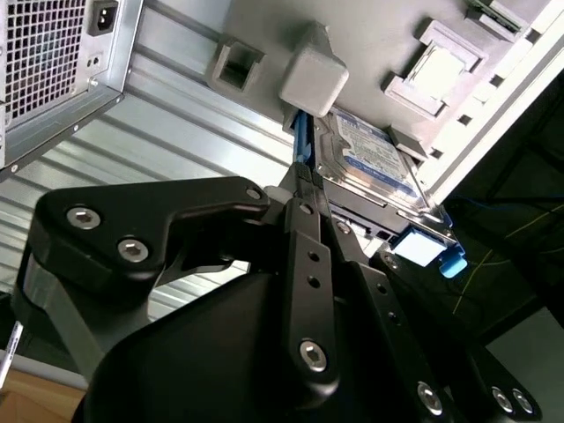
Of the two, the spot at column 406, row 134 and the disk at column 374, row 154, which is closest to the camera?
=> disk at column 374, row 154
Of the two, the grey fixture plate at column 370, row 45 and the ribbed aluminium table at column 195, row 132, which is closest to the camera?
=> grey fixture plate
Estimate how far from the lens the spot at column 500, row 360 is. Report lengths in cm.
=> 163.9
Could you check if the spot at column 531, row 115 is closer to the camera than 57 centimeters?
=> No
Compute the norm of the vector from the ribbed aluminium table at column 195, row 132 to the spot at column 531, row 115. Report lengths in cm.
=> 116.4
